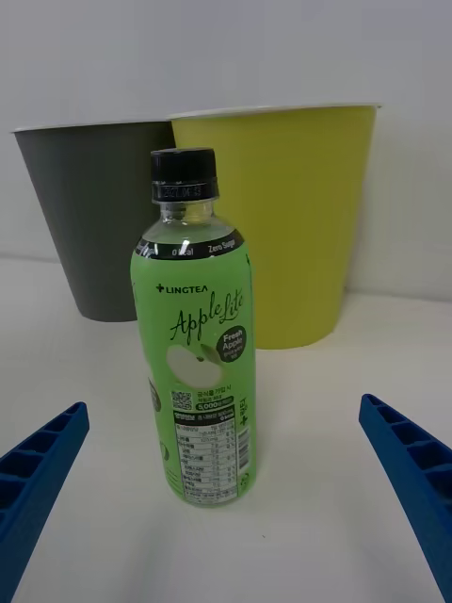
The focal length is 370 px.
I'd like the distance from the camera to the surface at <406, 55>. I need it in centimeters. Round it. about 38 centimeters
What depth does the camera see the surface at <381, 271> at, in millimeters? about 497 millimeters
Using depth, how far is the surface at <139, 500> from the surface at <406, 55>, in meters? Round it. about 0.48 meters
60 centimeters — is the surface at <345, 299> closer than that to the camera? yep
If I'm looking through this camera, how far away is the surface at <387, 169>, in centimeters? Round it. about 44 centimeters
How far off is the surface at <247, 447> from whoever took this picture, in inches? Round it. about 9 inches
